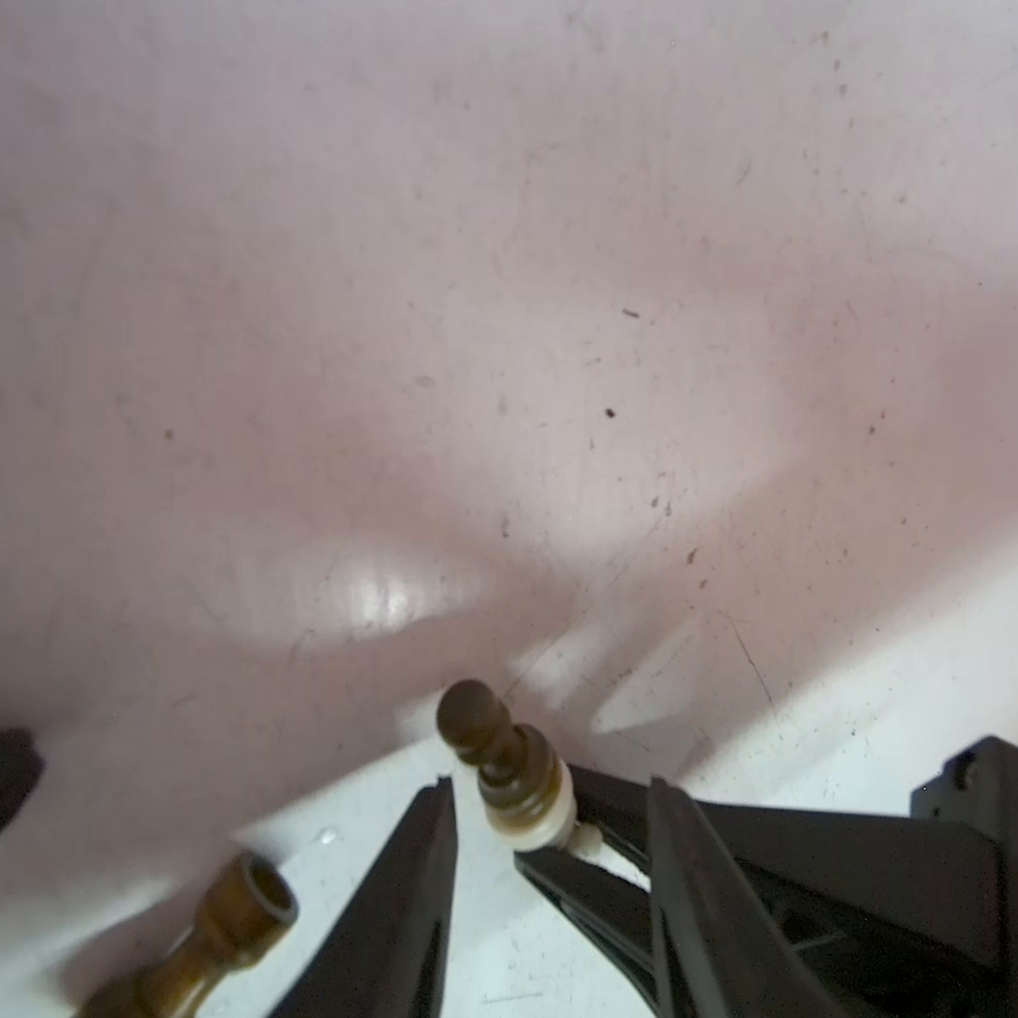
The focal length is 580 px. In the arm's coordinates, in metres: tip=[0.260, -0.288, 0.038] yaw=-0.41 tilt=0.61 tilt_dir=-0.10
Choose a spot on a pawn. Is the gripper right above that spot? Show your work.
Pawn: at (488, 739)
Going straight down, the gripper lands at: (504, 766)
Gap right in the picture ~ -0.002 m
Gap up in the picture ~ 0.006 m
Picture right, in the arm's axes = (cos(yaw), sin(yaw)) = (cos(-0.41), sin(-0.41)) = (0.917, -0.399)
Picture up, in the arm's axes = (-sin(yaw), cos(yaw)) = (0.399, 0.917)
Move = gap right * picture right + gap up * picture up = -0.002 * (0.917, -0.399) + 0.006 * (0.399, 0.917) = (0.001, 0.006) m
Goal = tip + move = (0.260, -0.288) + (0.001, 0.006) = (0.261, -0.282) m
Distance to move = sqrt(0.001**2 + 0.006**2) = 0.006 m
Lined up (within 0.02 m)? 0.006 < 0.02, so yes
